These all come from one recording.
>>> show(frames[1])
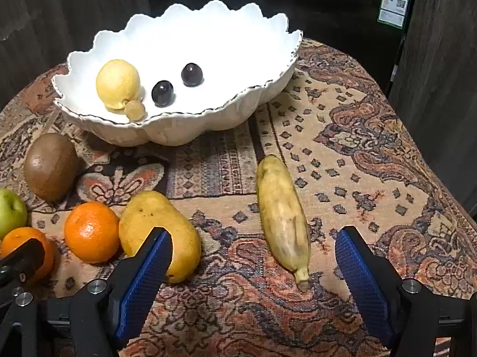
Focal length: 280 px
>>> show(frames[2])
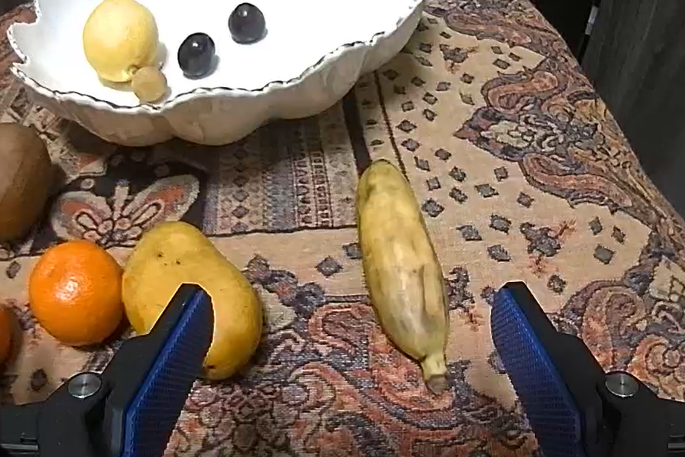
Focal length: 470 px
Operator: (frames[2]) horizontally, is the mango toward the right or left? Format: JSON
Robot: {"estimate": "left"}
